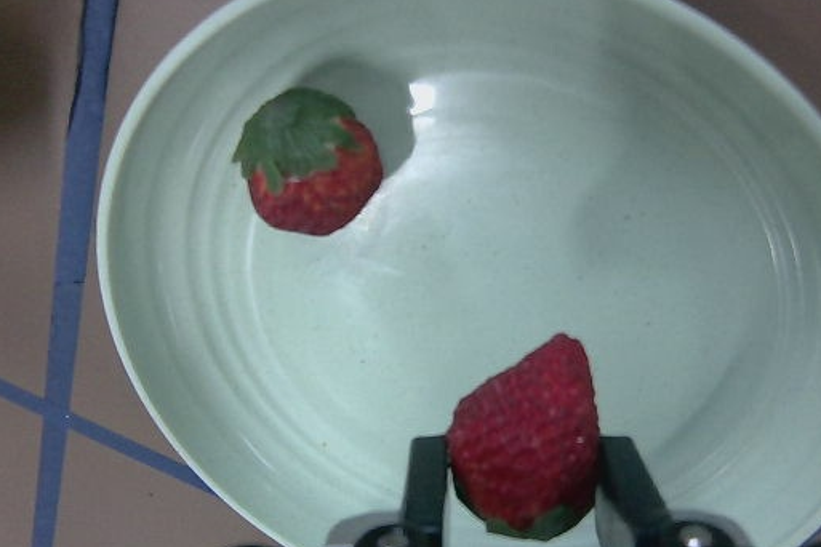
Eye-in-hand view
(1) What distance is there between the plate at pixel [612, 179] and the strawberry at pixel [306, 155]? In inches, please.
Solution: 2.7
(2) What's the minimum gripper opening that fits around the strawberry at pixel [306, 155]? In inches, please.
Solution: 1.2
